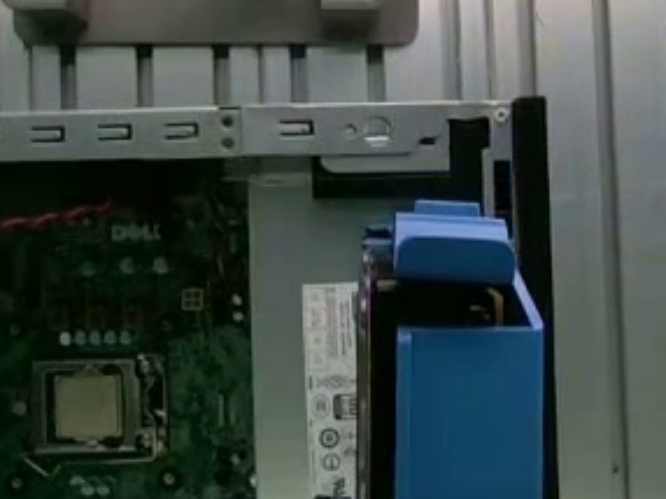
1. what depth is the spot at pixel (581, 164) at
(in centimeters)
around 47.2 centimeters
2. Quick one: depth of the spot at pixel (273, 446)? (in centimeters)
around 32.3 centimeters
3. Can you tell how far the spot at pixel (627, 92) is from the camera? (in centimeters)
around 47.0 centimeters
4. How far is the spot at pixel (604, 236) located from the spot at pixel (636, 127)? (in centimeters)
around 6.0 centimeters
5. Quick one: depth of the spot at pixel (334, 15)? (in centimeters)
around 43.8 centimeters
